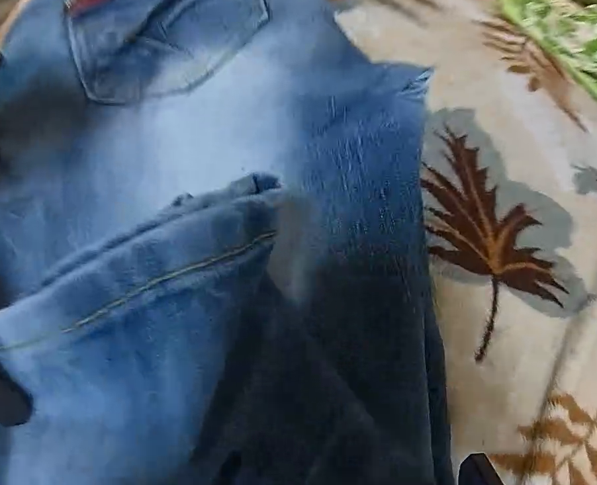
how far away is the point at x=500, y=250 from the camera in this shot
The camera sees the point at x=500, y=250 at a depth of 19.5 cm.
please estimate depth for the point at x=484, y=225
The distance between the lens and the point at x=484, y=225 is 20.1 cm.
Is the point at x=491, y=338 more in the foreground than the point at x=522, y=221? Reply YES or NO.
YES.
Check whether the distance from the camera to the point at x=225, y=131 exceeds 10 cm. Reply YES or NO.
YES.
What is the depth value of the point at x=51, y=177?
The depth of the point at x=51, y=177 is 17.5 cm.
